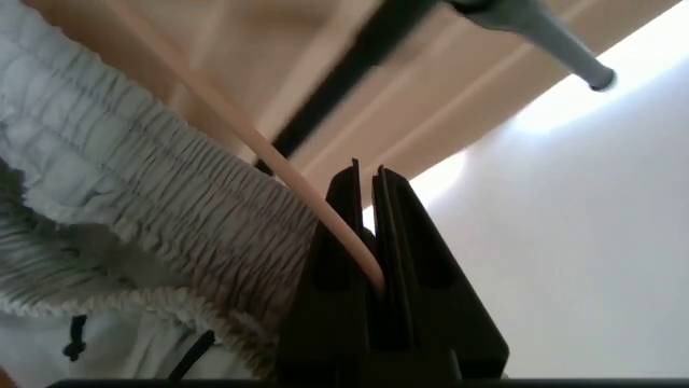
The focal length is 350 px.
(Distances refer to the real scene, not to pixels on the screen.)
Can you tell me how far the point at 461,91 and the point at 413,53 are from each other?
21.1 centimetres

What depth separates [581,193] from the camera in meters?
0.800

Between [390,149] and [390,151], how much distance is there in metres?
0.012

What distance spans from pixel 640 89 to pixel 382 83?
0.531 m

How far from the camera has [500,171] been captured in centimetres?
90.8

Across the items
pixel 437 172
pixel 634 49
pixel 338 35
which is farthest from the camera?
pixel 437 172

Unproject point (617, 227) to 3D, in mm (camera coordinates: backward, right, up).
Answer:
(-767, 602, -71)

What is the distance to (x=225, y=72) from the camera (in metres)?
0.447

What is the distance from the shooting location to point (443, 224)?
1042mm

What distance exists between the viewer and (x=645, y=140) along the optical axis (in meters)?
0.714

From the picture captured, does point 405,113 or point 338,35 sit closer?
point 338,35

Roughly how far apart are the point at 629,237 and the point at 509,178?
0.905 feet

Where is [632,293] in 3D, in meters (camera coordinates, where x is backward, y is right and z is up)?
(-0.767, 0.636, -0.216)

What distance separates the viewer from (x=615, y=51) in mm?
715

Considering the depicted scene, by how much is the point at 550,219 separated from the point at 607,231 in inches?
4.50

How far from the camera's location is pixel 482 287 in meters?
0.987

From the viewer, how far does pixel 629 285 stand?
30.28 inches

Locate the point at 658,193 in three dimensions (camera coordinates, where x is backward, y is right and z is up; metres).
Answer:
(-0.716, 0.647, 0.005)

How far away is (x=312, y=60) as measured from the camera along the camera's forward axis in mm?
485

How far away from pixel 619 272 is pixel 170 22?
3.162ft

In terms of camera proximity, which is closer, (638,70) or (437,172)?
(638,70)

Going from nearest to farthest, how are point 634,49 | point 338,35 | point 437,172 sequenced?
point 338,35 < point 634,49 < point 437,172
